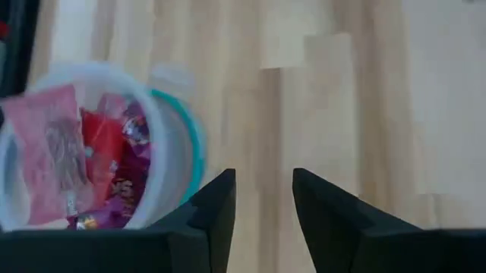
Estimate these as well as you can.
[INFO] L/R offset from the fingertips to the candy @ (99, 164) (millimetres): 128 to the left
[INFO] fingers to the candy @ (99, 164) forward along the tool axis (millimetres): 82
